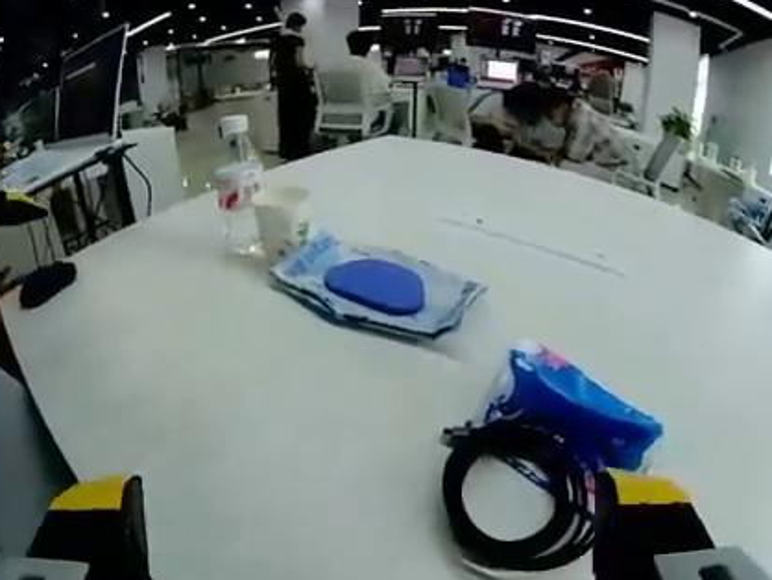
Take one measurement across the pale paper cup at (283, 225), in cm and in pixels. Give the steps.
True size ≈ 5.8 cm
Edges: (257, 225), (307, 225)
Size in the image = 307 - 257 = 50 px
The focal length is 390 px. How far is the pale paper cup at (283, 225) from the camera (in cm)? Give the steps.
Depth = focal length * true size / size in the image = 390 * 5.8 / 50 = 45.2 cm
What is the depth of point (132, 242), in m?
0.540
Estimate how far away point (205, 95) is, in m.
5.003
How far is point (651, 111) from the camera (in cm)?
367.6
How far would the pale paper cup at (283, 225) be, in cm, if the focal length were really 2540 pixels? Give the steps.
Depth = focal length * true size / size in the image = 2540 * 5.8 / 50 = 294.6 cm
